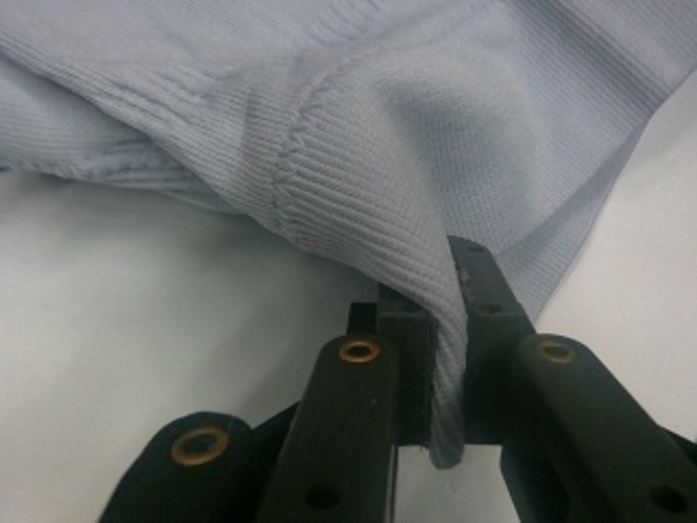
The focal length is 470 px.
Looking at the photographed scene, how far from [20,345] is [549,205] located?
141 millimetres

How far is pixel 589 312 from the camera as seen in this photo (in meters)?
0.123

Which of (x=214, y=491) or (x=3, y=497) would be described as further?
(x=3, y=497)

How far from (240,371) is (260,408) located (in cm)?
1.1

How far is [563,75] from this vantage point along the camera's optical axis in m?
0.134

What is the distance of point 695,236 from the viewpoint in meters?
0.132

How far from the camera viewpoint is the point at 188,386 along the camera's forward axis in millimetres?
121

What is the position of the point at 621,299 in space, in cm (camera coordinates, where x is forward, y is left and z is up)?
(12.6, -7.6, -1.1)

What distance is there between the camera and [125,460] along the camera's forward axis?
11.5 centimetres

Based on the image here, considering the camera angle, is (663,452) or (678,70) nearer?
(663,452)

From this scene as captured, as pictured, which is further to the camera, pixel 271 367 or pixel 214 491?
pixel 271 367

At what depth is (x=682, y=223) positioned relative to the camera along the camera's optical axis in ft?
0.439

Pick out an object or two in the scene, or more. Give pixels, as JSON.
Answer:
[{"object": "pale blue knit garment", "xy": [382, 142]}]

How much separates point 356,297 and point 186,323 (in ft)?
0.151

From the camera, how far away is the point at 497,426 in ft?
0.259

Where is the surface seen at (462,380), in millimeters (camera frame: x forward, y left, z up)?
(79, -20, -20)

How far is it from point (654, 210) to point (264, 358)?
121 millimetres

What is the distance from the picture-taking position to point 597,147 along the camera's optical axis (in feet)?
0.423
